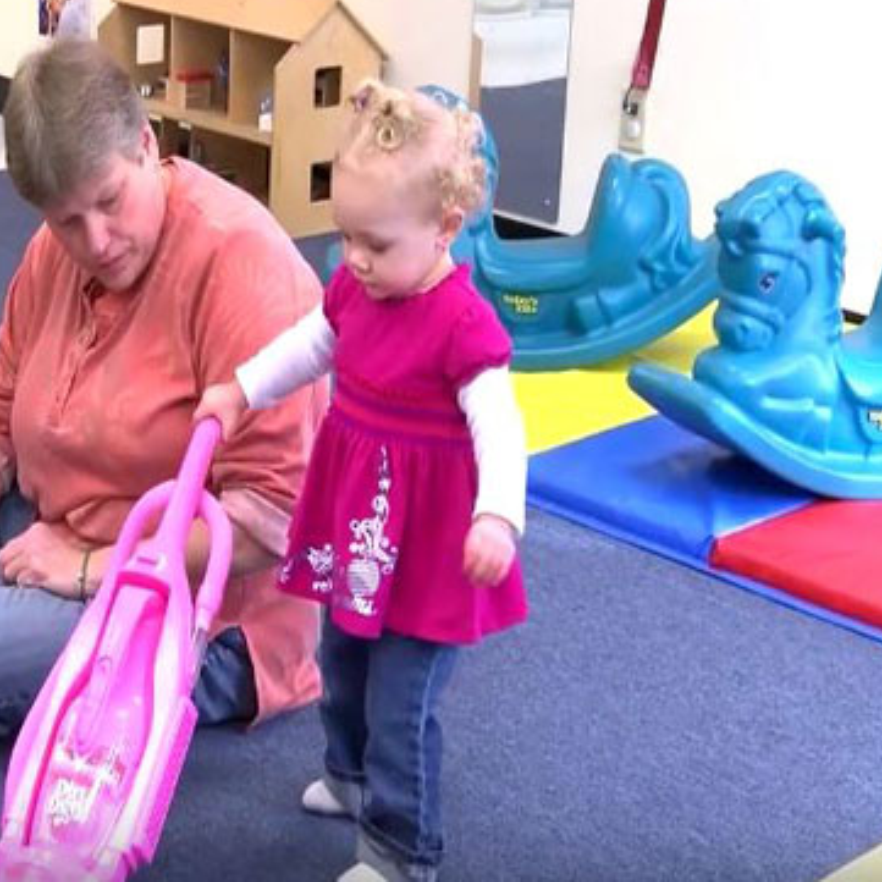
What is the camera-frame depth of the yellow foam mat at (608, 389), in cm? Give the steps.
Edges: (521, 409), (715, 341)
True size across the view ≈ 39.7 cm
Size in pixels = √((715 - 521)² + (409 - 341)²) = 206 px
Focal length ≈ 2000 px
Depth = focal length × true size / size in pixels = 2000 × 39.7 / 206 = 385.4 cm
